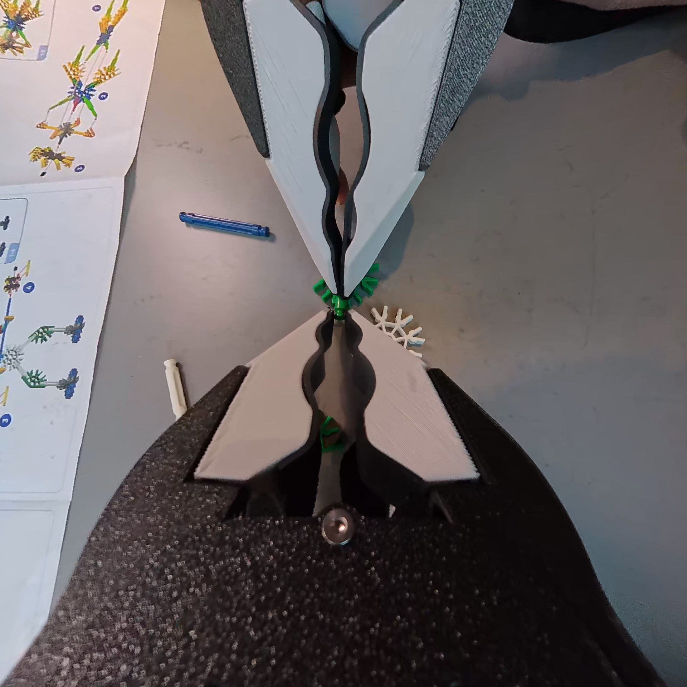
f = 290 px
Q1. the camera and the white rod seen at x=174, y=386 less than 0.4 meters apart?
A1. Yep.

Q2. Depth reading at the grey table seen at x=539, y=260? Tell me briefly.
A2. Around 0.159 meters.

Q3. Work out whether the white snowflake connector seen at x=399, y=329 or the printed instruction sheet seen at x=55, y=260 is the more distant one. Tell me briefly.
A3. The printed instruction sheet is deeper.

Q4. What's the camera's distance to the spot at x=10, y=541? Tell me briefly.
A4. Roughly 0.141 meters from the viewpoint.

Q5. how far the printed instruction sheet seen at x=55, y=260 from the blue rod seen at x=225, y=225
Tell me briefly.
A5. Around 0.109 meters.

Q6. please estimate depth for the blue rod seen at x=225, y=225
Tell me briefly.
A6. Somewhere near 0.170 meters.

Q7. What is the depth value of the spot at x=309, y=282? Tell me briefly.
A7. 0.165 meters.

